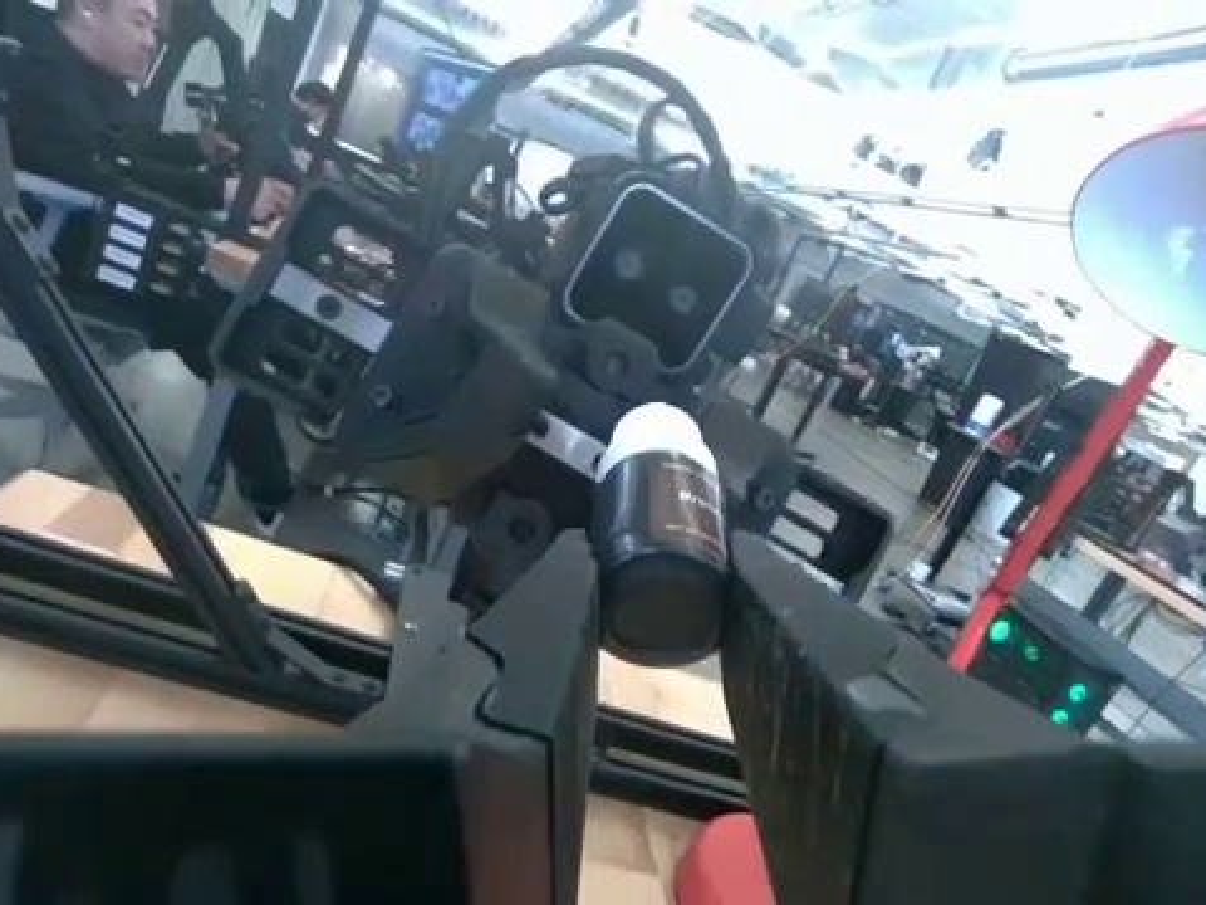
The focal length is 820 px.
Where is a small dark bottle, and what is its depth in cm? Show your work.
Location: (662, 499)
Endpoints: (594, 540), (724, 529)
Size in pixels = √((724 - 594)² + (540 - 529)²) = 130 px
Physical size ≈ 1.7 cm
Depth = focal length · physical size / size in pixels = 820 · 1.7 / 130 = 10.7 cm
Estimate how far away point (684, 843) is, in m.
0.52
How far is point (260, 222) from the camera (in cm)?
179.4
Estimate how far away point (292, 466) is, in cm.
181.8
